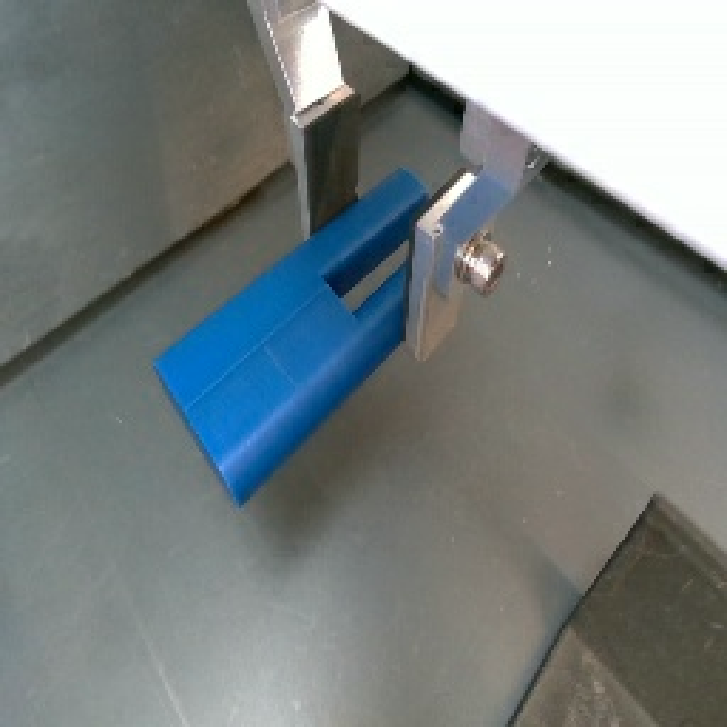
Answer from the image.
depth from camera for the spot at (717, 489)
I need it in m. Its depth is about 0.163 metres.
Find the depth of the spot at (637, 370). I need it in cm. Looks like 18.7 centimetres.
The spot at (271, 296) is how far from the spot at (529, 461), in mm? That's roughly 109 millimetres.
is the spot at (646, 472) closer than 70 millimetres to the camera No.
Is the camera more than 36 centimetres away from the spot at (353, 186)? No.
